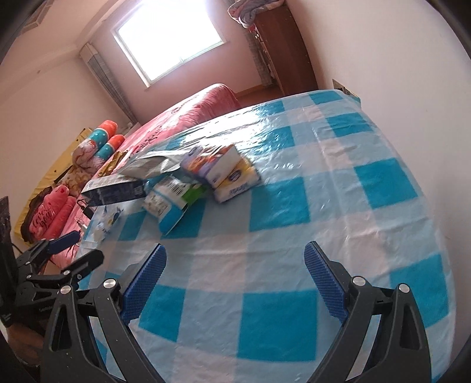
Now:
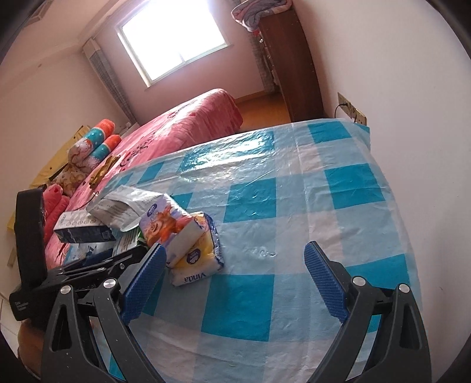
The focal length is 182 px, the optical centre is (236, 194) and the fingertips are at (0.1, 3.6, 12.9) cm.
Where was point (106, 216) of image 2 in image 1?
[141, 171]
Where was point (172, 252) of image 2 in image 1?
[217, 172]
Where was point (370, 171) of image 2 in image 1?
[360, 116]
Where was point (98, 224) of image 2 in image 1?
[131, 180]
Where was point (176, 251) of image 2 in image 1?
[222, 170]
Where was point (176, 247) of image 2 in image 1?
[222, 166]
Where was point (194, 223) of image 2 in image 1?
[234, 148]
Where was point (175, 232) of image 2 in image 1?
[221, 154]
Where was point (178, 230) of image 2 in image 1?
[223, 152]
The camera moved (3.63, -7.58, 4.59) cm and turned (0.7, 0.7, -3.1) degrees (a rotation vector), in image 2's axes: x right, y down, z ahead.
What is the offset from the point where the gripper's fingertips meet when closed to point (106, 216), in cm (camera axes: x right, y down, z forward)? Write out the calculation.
In image 1: (141, 171)
Lens distortion: too large to triangulate
Depth ~ 21.9 cm
Right of the camera ~ -19.4 cm
Down from the camera ~ 3.2 cm
Offset = (right, down, depth) - fingertips = (-19.4, 3.2, 21.9) - (0.1, 3.6, 12.9) = (-19.5, -0.4, 9.0) cm
Between the fingers? no
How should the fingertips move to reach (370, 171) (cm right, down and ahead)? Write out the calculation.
In image 1: (360, 116)
Lens distortion: too large to triangulate
Depth ~ 15.8 cm
Right of the camera ~ 14.7 cm
Down from the camera ~ -2.6 cm
Offset = (right, down, depth) - fingertips = (14.7, -2.6, 15.8) - (0.1, 3.6, 12.9) = (14.6, -6.2, 2.9) cm
Between the fingers? no
